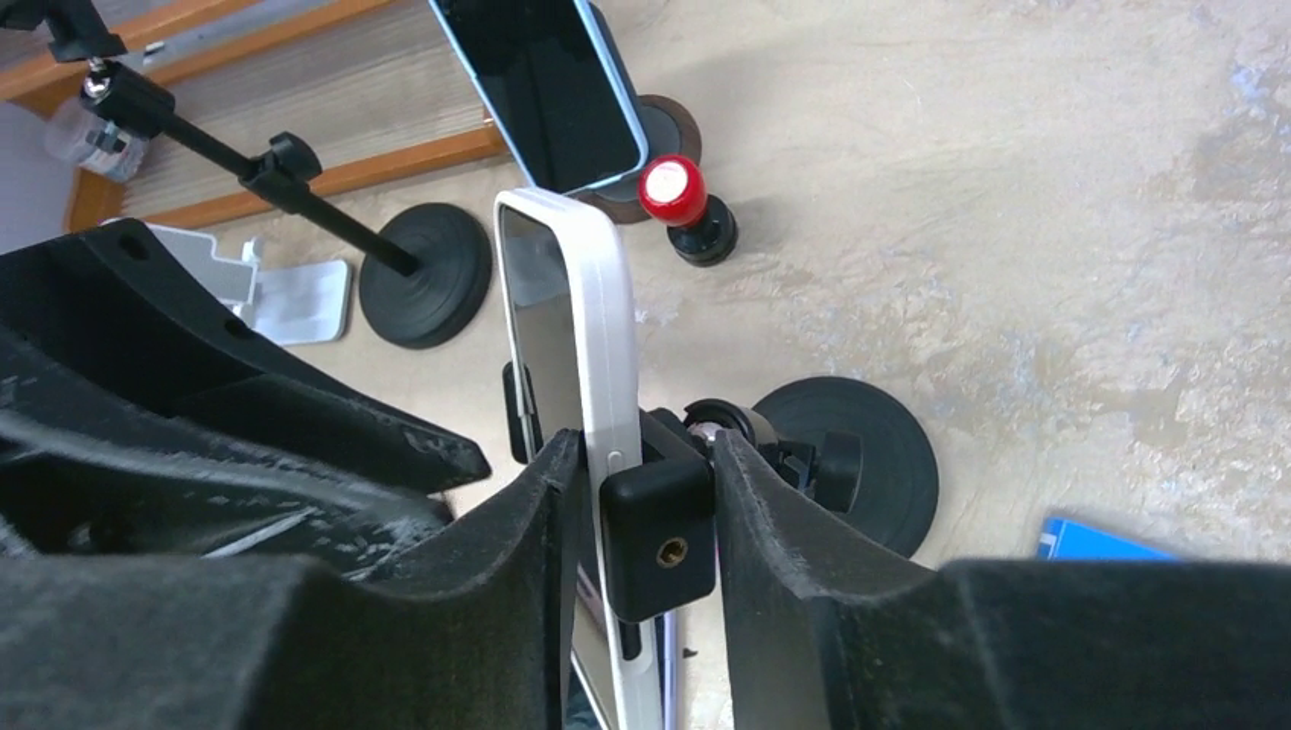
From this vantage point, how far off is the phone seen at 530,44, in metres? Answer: approx. 0.346 metres
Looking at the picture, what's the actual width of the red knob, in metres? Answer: approx. 0.036 metres
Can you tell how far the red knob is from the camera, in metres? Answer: approx. 0.349 metres
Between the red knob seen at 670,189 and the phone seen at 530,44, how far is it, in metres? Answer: approx. 0.106 metres
